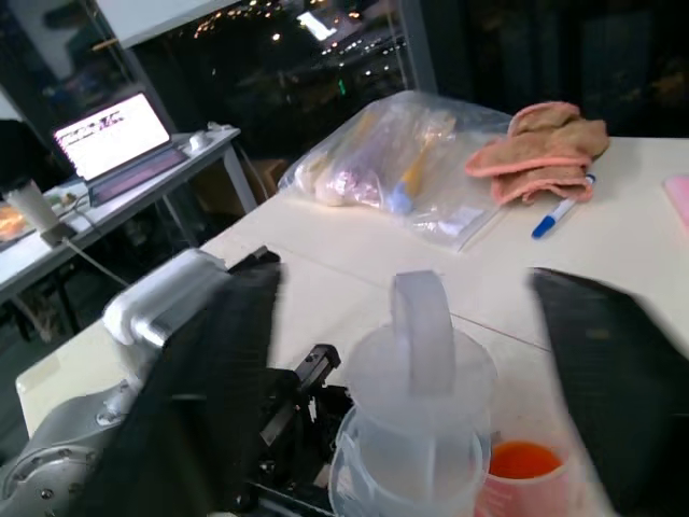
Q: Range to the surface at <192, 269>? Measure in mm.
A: about 163 mm
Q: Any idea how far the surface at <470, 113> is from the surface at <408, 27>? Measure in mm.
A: about 516 mm
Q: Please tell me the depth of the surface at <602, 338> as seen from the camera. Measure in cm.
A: about 7.3 cm
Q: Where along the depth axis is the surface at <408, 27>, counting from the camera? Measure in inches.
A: about 43.5 in
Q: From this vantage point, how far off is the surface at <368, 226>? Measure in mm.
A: about 638 mm
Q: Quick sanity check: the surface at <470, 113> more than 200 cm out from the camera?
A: no
